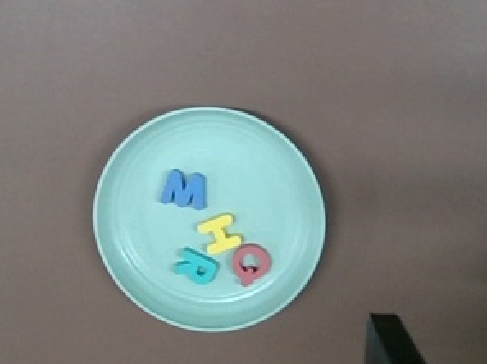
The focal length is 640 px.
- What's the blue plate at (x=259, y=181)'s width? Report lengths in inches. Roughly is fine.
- Approx. 8in.
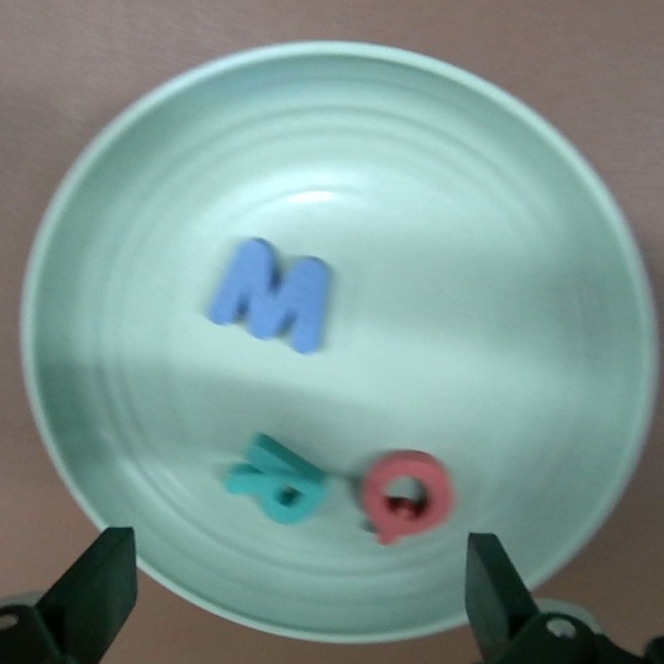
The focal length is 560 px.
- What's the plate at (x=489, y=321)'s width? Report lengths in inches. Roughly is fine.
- Approx. 8in.
